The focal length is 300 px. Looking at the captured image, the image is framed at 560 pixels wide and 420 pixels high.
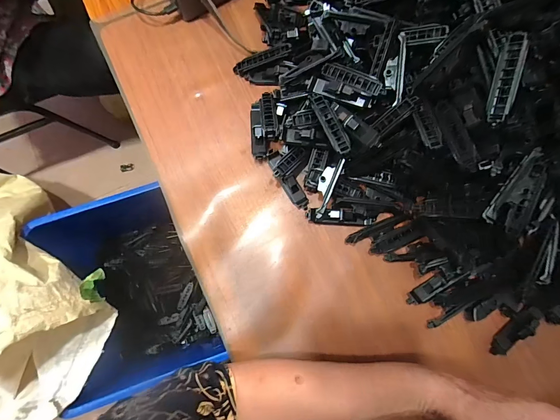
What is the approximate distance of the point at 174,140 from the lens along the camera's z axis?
38.3cm

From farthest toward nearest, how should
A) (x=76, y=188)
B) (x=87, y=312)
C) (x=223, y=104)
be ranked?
(x=76, y=188) → (x=87, y=312) → (x=223, y=104)

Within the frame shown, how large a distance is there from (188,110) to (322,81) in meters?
0.173

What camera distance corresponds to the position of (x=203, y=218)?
0.359 metres

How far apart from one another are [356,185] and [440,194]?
89 mm

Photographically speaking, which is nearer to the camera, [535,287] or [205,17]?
[535,287]

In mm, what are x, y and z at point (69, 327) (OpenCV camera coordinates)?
(-440, 247, 624)

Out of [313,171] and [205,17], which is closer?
[313,171]

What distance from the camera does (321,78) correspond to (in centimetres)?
34.2

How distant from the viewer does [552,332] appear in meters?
0.337

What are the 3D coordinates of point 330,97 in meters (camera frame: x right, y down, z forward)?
(0.058, -0.129, 0.342)

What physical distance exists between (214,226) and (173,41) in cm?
26.3

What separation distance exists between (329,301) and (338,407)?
0.105 m

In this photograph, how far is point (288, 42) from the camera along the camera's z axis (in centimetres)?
37.7

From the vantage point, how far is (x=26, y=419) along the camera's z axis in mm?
575

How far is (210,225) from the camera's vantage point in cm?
35.8

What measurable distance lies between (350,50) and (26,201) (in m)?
0.824

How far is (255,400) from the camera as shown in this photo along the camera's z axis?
0.874 ft

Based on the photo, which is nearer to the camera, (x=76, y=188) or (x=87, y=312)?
(x=87, y=312)

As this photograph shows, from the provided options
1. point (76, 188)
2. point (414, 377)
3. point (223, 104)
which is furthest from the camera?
point (76, 188)

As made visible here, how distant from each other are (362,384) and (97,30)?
54.5 centimetres

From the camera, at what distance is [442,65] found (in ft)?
0.916

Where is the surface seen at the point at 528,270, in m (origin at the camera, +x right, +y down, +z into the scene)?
(0.268, 0.066, 0.323)
